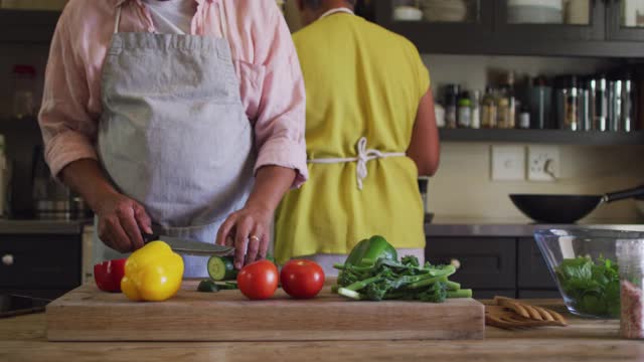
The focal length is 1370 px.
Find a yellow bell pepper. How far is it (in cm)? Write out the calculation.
Pixel: (152, 273)
Edges: (125, 294), (177, 253)
Size in pixels = sqrt((177 - 125)^2 + (294 - 253)^2) = 66 px
True size ≈ 10.5 cm
Distance from the camera = focal length * true size / size in pixels = 1370 * 10.5 / 66 = 218.0 cm
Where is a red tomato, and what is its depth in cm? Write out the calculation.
Pixel: (302, 279)
Edges: (280, 276), (323, 281)
Size in pixels = sqrt((323 - 280)^2 + (281 - 276)^2) = 43 px
True size ≈ 7.0 cm
Distance from the camera = focal length * true size / size in pixels = 1370 * 7.0 / 43 = 223.0 cm
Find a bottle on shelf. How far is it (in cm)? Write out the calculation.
Pixel: (451, 106)
Edges: (450, 128), (452, 84)
Size in pixels = sqrt((452 - 450)^2 + (128 - 84)^2) = 44 px
True size ≈ 13.7 cm
Distance from the camera = focal length * true size / size in pixels = 1370 * 13.7 / 44 = 426.6 cm
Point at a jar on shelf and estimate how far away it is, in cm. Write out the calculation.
Pixel: (23, 91)
Edges: (23, 117), (24, 65)
Size in pixels = sqrt((24 - 23)^2 + (117 - 65)^2) = 52 px
True size ≈ 16.3 cm
Distance from the camera = focal length * true size / size in pixels = 1370 * 16.3 / 52 = 429.4 cm
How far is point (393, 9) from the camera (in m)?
4.13
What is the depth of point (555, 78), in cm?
445.0
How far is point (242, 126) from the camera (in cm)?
264.8
